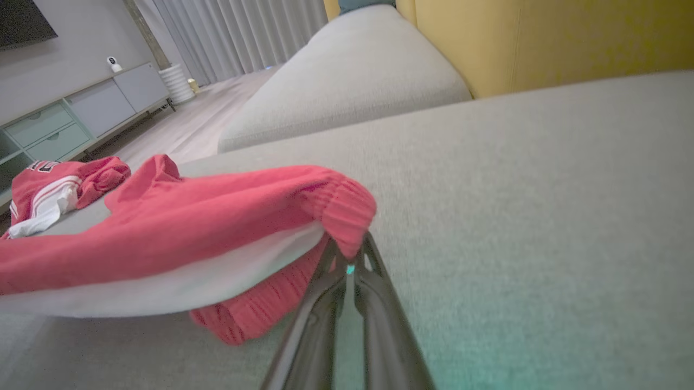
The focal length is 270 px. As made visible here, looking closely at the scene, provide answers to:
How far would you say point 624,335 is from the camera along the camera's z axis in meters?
0.104

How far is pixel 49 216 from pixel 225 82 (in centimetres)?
364.4

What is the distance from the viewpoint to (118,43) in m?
2.525

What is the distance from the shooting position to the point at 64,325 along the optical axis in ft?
0.624

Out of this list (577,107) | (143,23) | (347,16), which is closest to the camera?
(577,107)

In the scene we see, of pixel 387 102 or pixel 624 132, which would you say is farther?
pixel 387 102

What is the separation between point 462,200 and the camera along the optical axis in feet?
0.587

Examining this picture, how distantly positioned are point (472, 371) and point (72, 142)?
2.668 m

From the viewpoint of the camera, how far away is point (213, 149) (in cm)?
156.4

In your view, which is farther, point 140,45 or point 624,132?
point 140,45

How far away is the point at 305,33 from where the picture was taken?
313.6cm

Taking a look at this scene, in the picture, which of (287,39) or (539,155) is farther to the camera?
(287,39)

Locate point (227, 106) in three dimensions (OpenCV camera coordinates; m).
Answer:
(-1.036, -0.951, 2.294)

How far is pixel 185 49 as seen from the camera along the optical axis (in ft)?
10.875

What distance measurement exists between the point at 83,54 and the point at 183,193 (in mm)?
3277

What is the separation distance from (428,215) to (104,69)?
11.391 feet

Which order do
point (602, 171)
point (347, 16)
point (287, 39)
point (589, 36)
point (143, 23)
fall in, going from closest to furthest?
1. point (602, 171)
2. point (589, 36)
3. point (347, 16)
4. point (143, 23)
5. point (287, 39)

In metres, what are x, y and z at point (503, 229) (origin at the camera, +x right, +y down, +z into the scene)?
(0.091, 0.007, 0.154)

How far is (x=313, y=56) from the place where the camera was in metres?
0.857

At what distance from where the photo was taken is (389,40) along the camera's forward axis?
78.4 cm

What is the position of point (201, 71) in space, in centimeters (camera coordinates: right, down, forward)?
(-191.8, -192.5, 347.2)

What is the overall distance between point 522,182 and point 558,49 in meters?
0.344

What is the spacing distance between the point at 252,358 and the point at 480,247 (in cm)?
13.6
